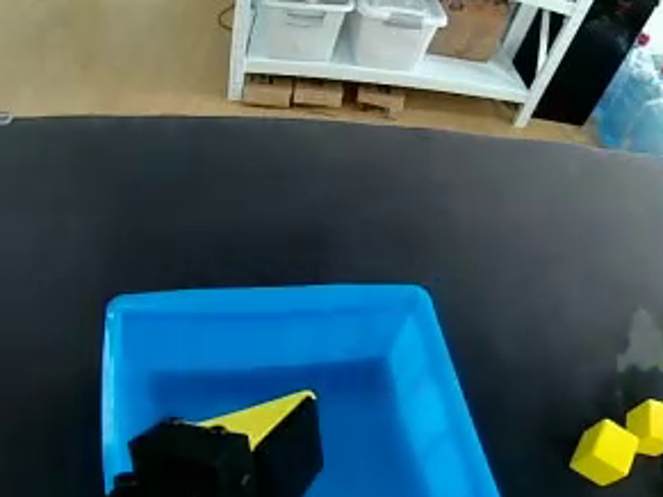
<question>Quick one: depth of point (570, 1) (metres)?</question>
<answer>1.311 metres</answer>
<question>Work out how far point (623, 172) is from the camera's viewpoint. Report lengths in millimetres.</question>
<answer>475 millimetres</answer>
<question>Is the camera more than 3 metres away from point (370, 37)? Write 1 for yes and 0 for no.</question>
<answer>0</answer>
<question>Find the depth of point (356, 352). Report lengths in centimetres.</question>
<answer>28.7 centimetres</answer>
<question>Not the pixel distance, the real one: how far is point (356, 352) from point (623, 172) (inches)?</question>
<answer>15.8 inches</answer>
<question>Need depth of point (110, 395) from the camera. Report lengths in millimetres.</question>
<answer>201 millimetres</answer>
